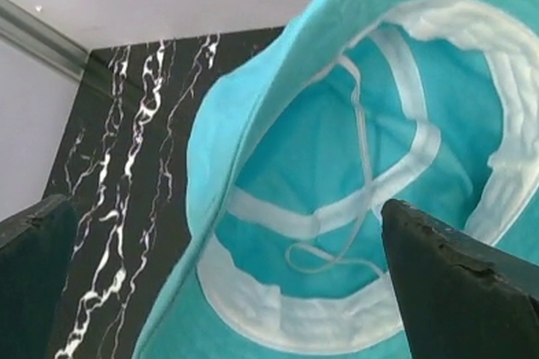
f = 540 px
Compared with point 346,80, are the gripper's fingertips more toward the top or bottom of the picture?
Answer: bottom
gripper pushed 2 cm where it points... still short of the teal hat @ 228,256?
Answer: yes
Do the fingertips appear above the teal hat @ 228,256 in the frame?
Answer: yes
